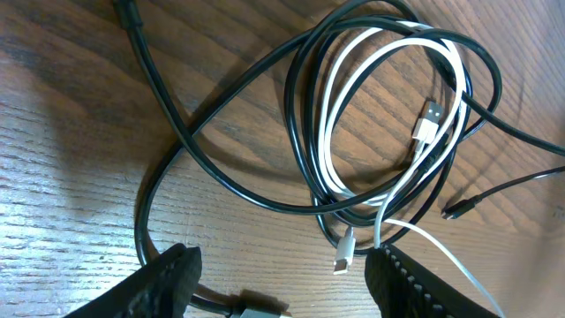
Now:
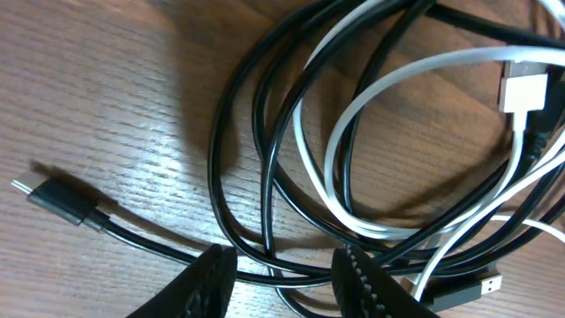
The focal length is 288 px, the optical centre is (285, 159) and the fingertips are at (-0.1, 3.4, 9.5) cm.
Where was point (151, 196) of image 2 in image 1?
[47, 274]
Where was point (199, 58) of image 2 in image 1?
[107, 135]
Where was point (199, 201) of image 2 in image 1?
[107, 269]
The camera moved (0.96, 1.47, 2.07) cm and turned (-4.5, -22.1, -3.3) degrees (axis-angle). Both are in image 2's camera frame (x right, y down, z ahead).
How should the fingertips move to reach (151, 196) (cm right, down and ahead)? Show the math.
Same point in image 1: (47, 274)
Lens distortion: small
Corrected for the turn = (47, 274) rotated by (4.5, 22.1, 3.3) degrees = (193, 221)
Shift in x = 193 - 151 = 42 px
Pixels from centre = 193 - 285 = -92 px
Depth = (focal length * move right - pixels from centre * move ahead) / shift = (288 * 0.96 - (-92) * 2.07) / 42 = (276.48 - (-190.44)) / 42 = 466.92 / 42 = 11.1 cm
Right of the camera = (x - centre x) * depth / focal length = (151 - 285) * 11.1 / 288 = -5.2 cm
Down from the camera = (y - centre y) * depth / focal length = (196 - 159) * 11.1 / 288 = 1.4 cm
Offset = (right, down, depth) - fingertips = (-5.2, 1.4, 11.1) - (-0.1, 3.4, 9.5) = (-5.1, -2.0, 1.6) cm
Between the fingers? no
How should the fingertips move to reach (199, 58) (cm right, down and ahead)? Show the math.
Same point in image 1: (107, 135)
Lens distortion: small
Corrected for the turn = (107, 135) rotated by (4.5, 22.1, 3.3) degrees = (237, 111)
Shift in y = 111 - 58 = 53 px
Pixels from centre = 111 - 159 = -48 px
Depth = (focal length * move down - pixels from centre * move ahead) / shift = (288 * 1.47 - (-48) * 2.07) / 53 = (423.36 - (-99.36)) / 53 = 522.72 / 53 = 9.9 cm
Right of the camera = (x - centre x) * depth / focal length = (199 - 285) * 9.9 / 288 = -3.0 cm
Down from the camera = (y - centre y) * depth / focal length = (58 - 159) * 9.9 / 288 = -3.5 cm
Offset = (right, down, depth) - fingertips = (-3.0, -3.5, 9.9) - (-0.1, 3.4, 9.5) = (-2.9, -6.9, 0.4) cm
Between the fingers? no
